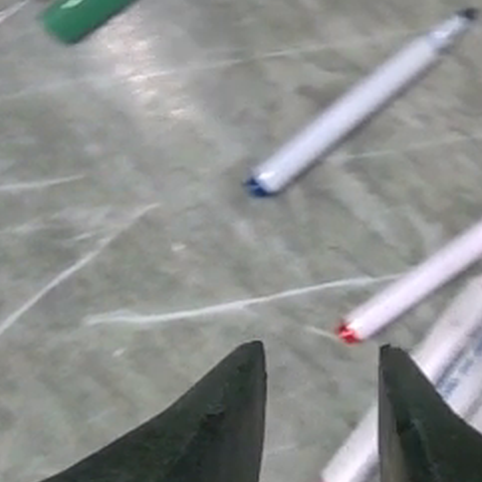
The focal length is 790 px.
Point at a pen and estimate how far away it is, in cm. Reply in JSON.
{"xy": [399, 72], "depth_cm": 24.1}
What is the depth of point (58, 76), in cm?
25.3
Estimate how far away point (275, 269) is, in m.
0.260
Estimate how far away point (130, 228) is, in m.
0.261
